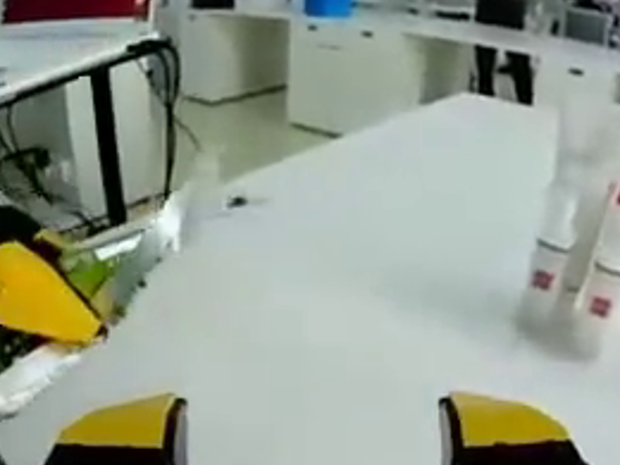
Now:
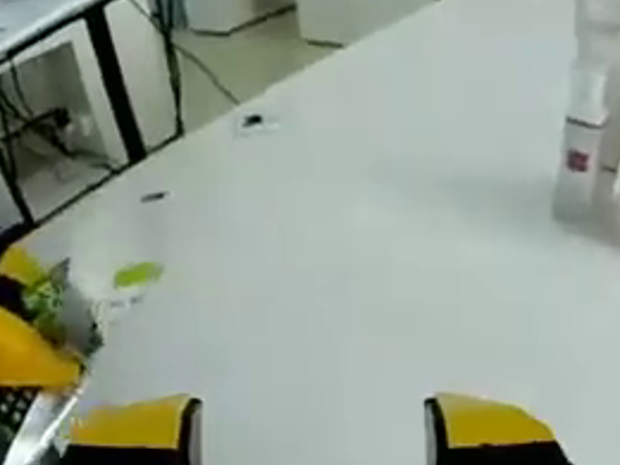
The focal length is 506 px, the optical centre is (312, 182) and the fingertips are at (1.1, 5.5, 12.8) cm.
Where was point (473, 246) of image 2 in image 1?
[436, 348]
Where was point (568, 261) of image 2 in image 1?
[526, 367]
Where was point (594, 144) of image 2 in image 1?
[560, 266]
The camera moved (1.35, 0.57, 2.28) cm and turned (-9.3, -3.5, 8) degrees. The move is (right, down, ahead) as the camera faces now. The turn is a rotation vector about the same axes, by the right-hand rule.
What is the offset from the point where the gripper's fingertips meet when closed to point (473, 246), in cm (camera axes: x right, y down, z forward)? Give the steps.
Same point in image 1: (436, 348)
Lens distortion: too large to triangulate
Depth ≈ 34.2 cm
Right of the camera ≈ 11.4 cm
Down from the camera ≈ 4.5 cm
Offset = (right, down, depth) − fingertips = (11.4, 4.5, 34.2) − (1.1, 5.5, 12.8) = (10.3, -1.0, 21.4) cm
Between the fingers? no
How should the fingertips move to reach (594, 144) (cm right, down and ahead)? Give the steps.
Same point in image 1: (560, 266)
Lens distortion: too large to triangulate
Depth ≈ 30.7 cm
Right of the camera ≈ 19.4 cm
Down from the camera ≈ -2.6 cm
Offset = (right, down, depth) − fingertips = (19.4, -2.6, 30.7) − (1.1, 5.5, 12.8) = (18.3, -8.1, 17.9) cm
Between the fingers? no
